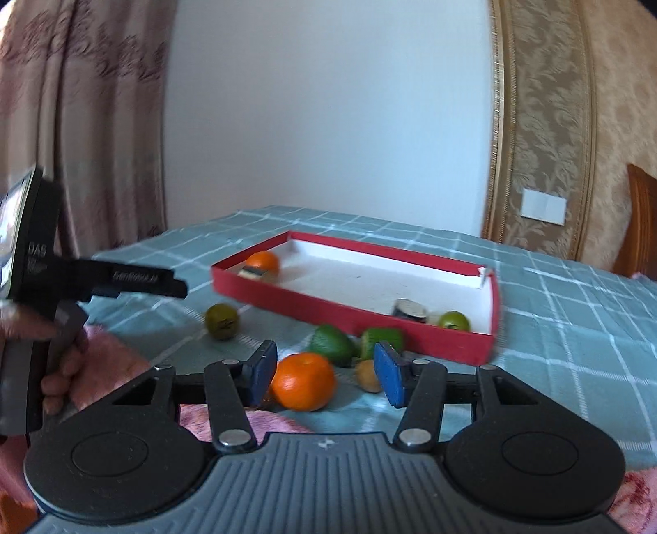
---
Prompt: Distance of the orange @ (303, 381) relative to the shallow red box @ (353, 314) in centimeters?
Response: 10.2 centimetres.

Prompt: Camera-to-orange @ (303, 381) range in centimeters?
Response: 18.7 centimetres.

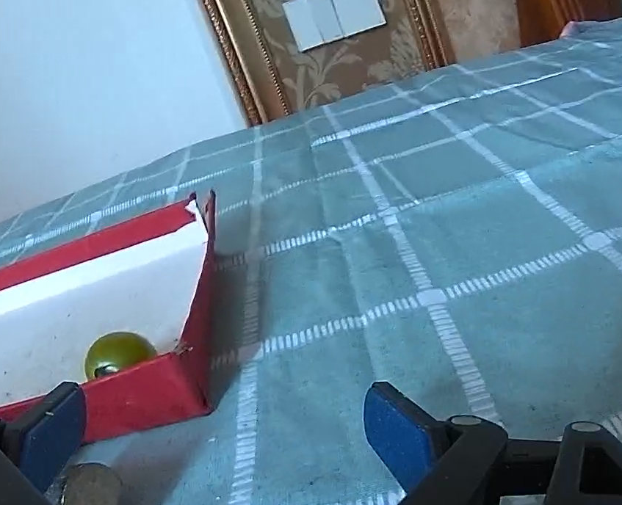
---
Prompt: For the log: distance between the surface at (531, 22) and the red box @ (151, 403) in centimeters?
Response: 109.3 centimetres.

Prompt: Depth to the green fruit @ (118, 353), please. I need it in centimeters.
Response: 22.7 centimetres.

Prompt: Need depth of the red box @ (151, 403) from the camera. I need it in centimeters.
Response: 21.3 centimetres.

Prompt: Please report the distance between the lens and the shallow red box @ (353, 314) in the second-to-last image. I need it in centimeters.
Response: 27.5 centimetres.

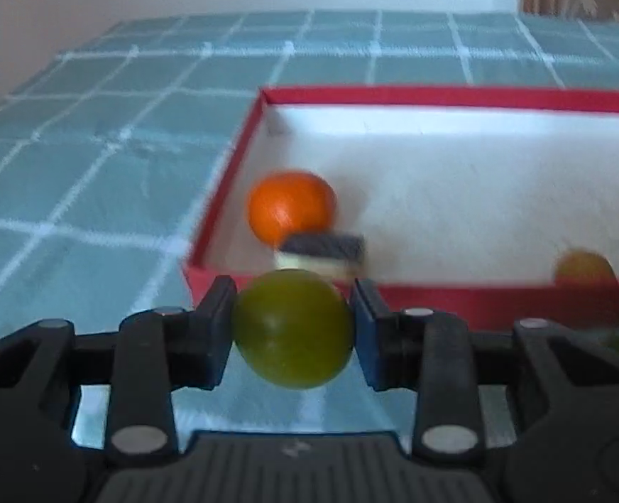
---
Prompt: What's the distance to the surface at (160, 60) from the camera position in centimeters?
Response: 51.9 centimetres.

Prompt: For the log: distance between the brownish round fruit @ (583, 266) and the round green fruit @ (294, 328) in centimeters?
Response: 15.0 centimetres.

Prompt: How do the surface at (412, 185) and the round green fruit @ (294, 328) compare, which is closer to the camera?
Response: The round green fruit @ (294, 328).

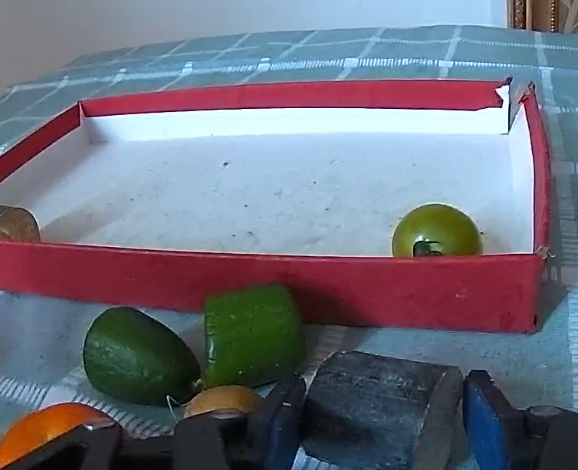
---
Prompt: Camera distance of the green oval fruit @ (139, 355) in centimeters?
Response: 18.1 centimetres.

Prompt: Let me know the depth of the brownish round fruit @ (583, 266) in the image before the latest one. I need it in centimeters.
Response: 21.1 centimetres.

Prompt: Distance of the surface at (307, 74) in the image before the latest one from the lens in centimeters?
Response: 46.5 centimetres.

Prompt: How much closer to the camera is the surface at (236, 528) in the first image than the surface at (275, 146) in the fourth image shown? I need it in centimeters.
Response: 32.5 centimetres.

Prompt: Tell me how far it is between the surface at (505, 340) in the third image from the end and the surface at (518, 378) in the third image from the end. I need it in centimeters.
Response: 2.3 centimetres.

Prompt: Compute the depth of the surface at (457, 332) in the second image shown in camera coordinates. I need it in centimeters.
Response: 22.3 centimetres.

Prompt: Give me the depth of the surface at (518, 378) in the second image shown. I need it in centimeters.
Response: 18.8 centimetres.

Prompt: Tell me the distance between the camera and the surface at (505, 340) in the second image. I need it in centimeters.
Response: 20.9 centimetres.

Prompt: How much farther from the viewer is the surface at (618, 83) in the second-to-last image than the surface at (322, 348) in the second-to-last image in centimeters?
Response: 29.6 centimetres.

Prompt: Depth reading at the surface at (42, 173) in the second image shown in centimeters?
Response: 88.8 centimetres.

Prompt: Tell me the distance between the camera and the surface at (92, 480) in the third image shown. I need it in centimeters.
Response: 5.7 centimetres.

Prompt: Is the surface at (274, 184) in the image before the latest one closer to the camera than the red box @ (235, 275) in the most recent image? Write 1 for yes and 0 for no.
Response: 0

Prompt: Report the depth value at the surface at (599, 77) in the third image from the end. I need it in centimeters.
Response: 47.4 centimetres.

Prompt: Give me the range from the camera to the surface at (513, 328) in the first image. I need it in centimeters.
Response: 30.4 centimetres.

